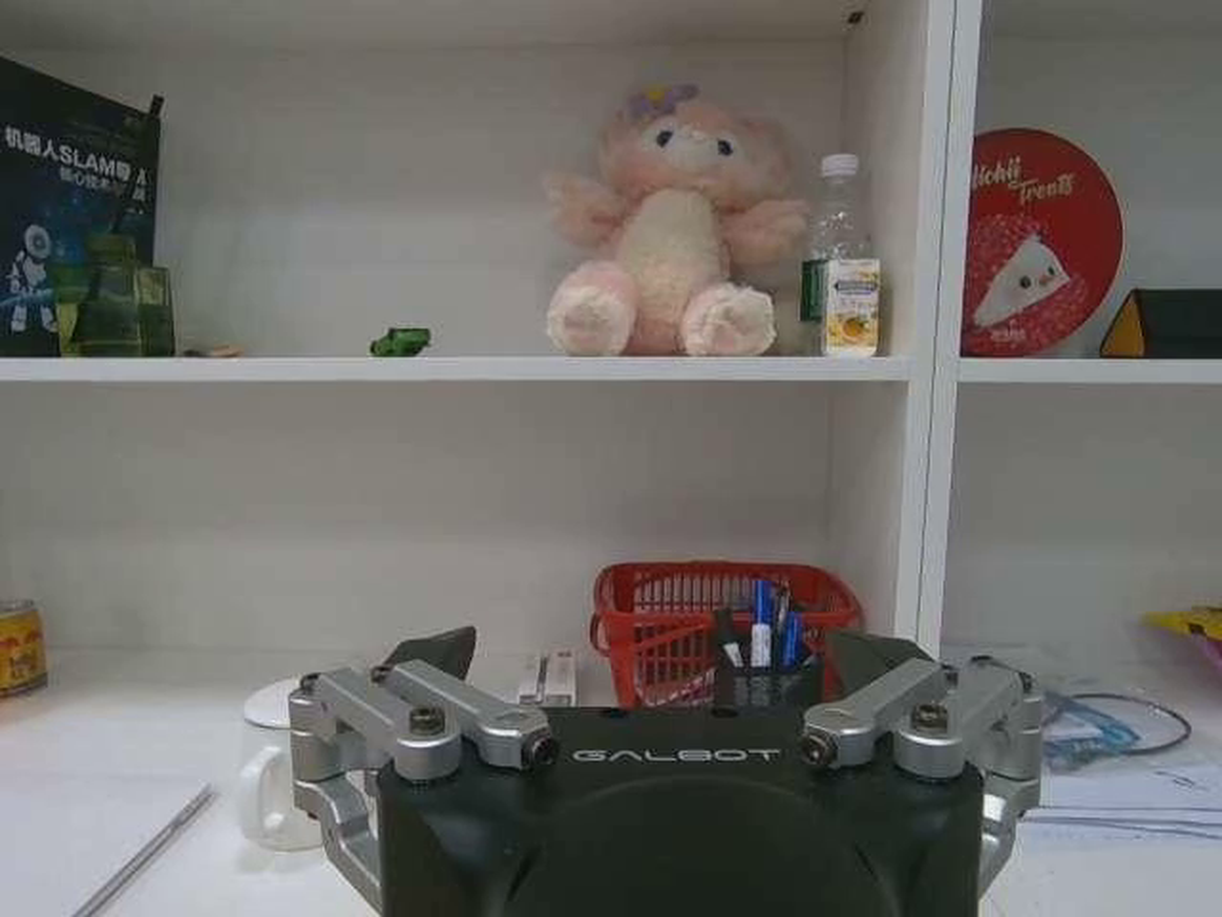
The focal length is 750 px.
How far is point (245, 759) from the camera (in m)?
0.53
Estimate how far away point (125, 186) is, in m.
0.77
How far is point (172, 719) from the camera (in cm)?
73.2
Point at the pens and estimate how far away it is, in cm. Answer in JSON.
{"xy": [764, 621], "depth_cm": 65.2}
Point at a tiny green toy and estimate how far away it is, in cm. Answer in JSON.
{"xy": [400, 342], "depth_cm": 72.8}
